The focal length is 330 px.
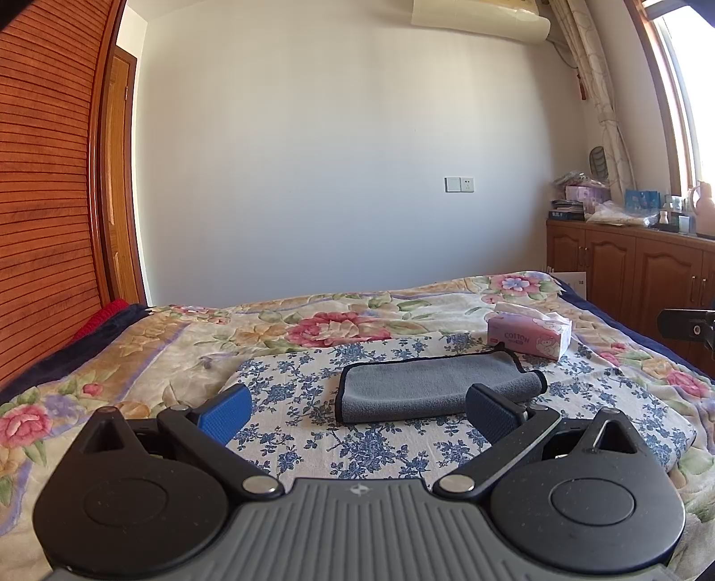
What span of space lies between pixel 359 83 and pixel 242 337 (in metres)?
1.561

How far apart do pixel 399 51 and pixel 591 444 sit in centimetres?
212.8

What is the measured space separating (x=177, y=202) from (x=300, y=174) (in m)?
0.765

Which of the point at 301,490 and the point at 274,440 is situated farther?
the point at 274,440

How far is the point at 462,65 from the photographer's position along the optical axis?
1546 millimetres

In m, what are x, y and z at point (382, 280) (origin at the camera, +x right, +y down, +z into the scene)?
(0.124, -0.164, 1.894)

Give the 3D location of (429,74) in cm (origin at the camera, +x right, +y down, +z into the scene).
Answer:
(40.2, -137.7, 156.2)

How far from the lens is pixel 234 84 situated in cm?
151.2

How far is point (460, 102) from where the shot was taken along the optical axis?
1619 millimetres

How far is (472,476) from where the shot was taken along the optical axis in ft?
0.208

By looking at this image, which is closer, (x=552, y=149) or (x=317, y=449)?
(x=317, y=449)

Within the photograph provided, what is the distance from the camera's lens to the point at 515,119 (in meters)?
1.651

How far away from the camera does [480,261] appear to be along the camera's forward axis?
1891mm

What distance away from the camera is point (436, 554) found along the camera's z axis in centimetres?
4.3

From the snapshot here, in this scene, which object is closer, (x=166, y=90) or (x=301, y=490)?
(x=301, y=490)

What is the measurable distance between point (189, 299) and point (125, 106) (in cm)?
134.9

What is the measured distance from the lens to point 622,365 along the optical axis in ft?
1.662

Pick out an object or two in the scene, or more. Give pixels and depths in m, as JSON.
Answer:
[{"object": "plain white wall", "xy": [340, 170], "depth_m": 1.712}]
